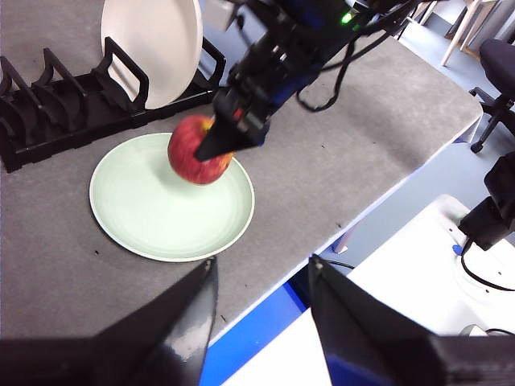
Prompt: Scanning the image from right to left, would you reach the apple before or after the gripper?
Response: after

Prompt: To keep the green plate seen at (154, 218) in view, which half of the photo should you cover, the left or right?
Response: right

